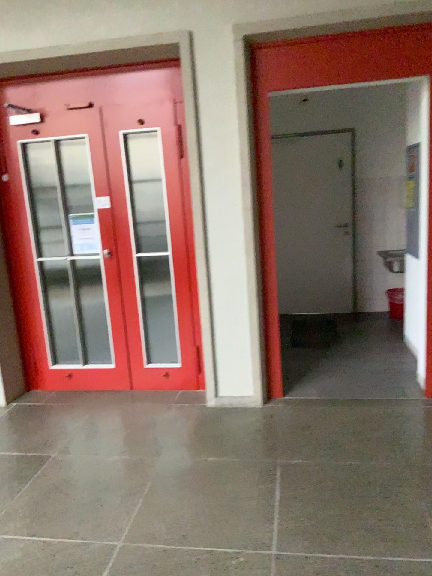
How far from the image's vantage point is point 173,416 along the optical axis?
10.8ft

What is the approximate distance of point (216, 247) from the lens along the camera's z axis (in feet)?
10.4

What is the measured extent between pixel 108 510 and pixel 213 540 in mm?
564

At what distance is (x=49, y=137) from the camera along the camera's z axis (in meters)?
3.46

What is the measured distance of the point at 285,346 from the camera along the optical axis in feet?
14.8

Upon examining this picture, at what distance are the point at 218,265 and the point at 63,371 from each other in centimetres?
160

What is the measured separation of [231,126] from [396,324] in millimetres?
2814

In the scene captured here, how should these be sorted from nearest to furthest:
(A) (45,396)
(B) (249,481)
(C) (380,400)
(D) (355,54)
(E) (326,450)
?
1. (B) (249,481)
2. (E) (326,450)
3. (D) (355,54)
4. (C) (380,400)
5. (A) (45,396)

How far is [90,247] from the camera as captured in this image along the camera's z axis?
141 inches

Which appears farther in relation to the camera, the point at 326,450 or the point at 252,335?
the point at 252,335

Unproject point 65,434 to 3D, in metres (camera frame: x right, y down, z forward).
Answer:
(-0.98, 0.99, 3.11)

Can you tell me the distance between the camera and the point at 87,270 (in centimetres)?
364

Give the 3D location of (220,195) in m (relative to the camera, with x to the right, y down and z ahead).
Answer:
(0.04, -0.56, 3.11)

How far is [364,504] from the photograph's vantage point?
2238 mm

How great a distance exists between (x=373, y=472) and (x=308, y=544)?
64 cm

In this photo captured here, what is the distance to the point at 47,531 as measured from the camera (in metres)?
2.21

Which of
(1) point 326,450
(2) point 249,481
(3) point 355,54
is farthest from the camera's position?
(3) point 355,54

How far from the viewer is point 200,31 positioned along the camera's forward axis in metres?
2.94

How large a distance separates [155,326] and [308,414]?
132 centimetres

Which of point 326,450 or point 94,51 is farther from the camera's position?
point 94,51

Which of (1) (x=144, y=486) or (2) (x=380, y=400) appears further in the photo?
(2) (x=380, y=400)

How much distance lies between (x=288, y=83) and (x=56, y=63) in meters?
1.50

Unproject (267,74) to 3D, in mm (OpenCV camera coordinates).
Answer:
(335, -1318, 3035)
